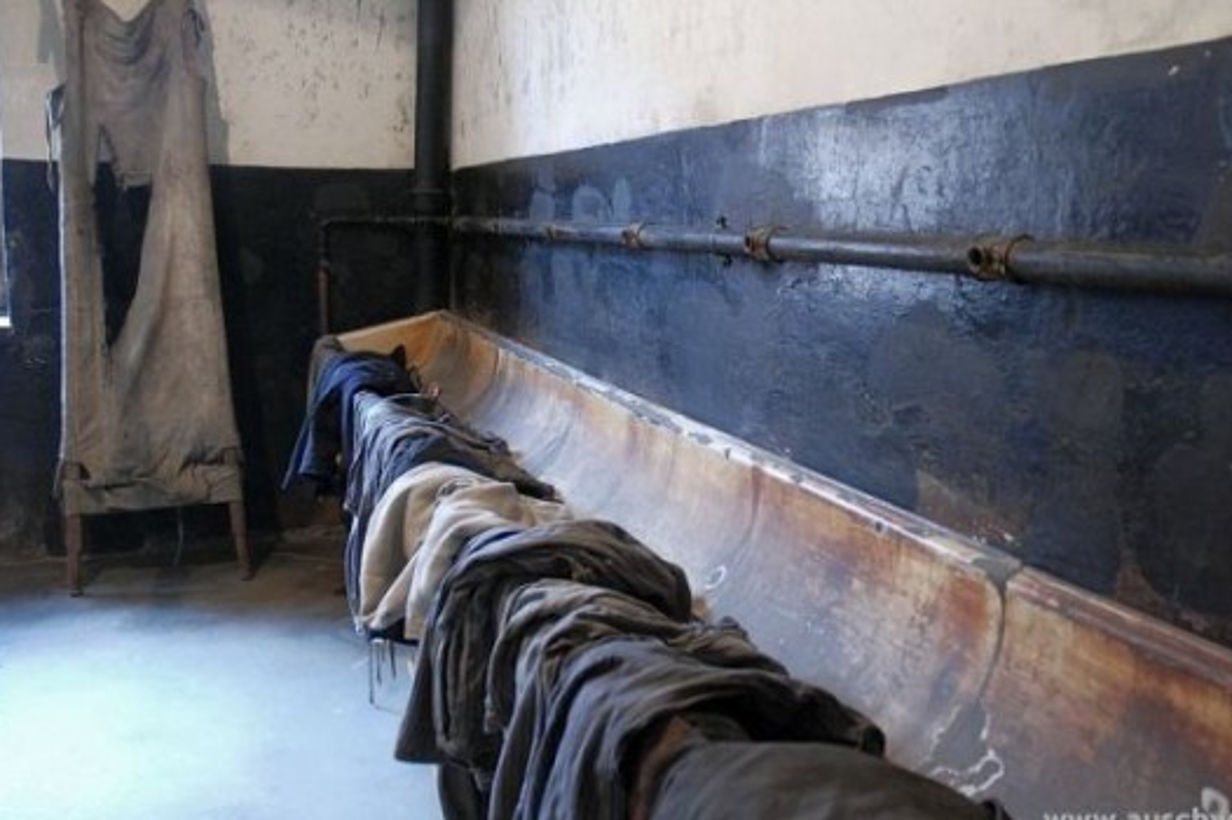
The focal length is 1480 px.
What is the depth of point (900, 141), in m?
2.279
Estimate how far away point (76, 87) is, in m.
4.398
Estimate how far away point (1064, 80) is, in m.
2.015
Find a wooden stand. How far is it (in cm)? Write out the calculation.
Pixel: (80, 537)
Edge pixels: (66, 554), (244, 537)
Size in pixels = sqrt((244 - 66)^2 + (554 - 537)^2) = 179 px
Physical size ≈ 53.9 cm
Depth = focal length * physical size / size in pixels = 1480 * 53.9 / 179 = 445.7 cm
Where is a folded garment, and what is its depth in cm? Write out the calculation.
Pixel: (483, 607)
Edge pixels: (397, 748), (624, 530)
Size in pixels = sqrt((624 - 397)^2 + (748 - 530)^2) = 315 px
Physical size ≈ 47.2 cm
Depth = focal length * physical size / size in pixels = 1480 * 47.2 / 315 = 221.8 cm
